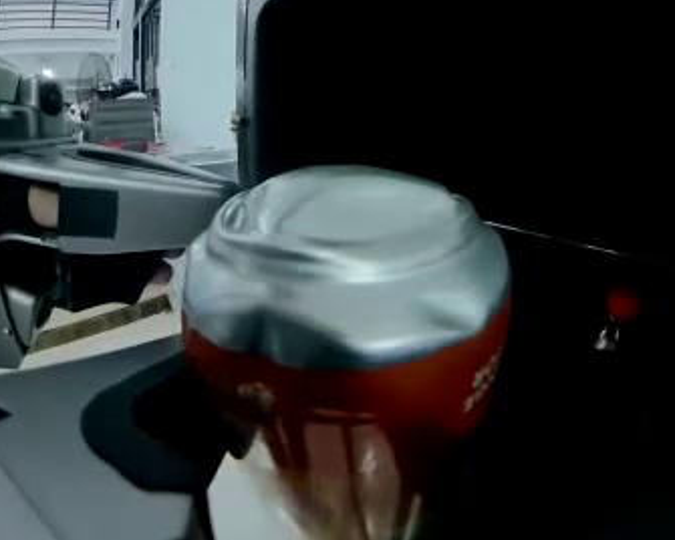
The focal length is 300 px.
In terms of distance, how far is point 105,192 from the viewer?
0.300 ft

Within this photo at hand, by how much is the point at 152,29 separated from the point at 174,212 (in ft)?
15.883

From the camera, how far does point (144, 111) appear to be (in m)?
1.687

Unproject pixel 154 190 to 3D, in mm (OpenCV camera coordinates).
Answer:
(-70, -27, 104)

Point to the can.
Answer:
(347,315)

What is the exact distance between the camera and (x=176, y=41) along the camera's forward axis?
71.35 inches

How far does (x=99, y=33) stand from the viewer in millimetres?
3607

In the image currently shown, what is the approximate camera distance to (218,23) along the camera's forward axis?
133.4 centimetres

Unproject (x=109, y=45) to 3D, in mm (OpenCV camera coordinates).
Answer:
(-4310, -3777, 3842)

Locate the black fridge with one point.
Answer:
(667, 73)

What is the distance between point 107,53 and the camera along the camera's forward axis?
12.932 ft

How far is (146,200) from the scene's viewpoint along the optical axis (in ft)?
0.337

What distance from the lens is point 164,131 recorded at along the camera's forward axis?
242.2cm

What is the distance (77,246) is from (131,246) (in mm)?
20
